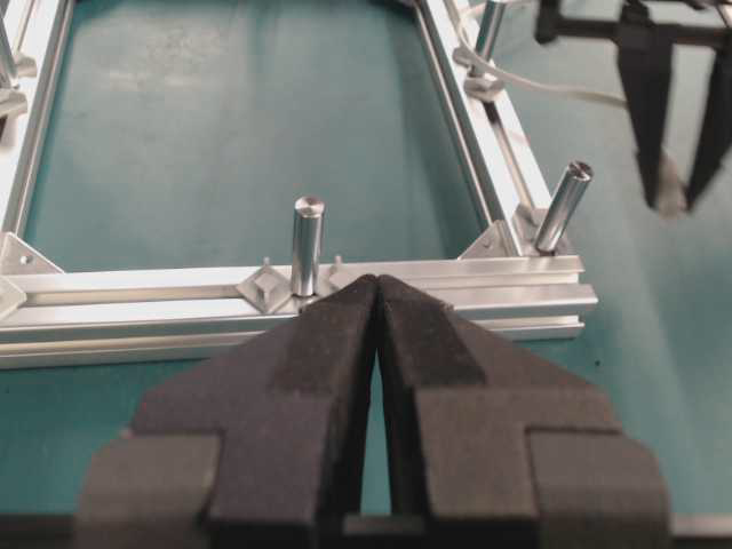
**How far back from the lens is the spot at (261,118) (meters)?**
Approx. 0.452 m.

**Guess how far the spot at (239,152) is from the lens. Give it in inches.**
Approx. 16.9 in.

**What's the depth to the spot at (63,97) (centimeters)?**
Approx. 44.4 cm.

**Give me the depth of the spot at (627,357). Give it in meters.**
Approx. 0.359 m.

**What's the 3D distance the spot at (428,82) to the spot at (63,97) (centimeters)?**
Approx. 23.7 cm.

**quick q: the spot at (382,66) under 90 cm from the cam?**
Yep.

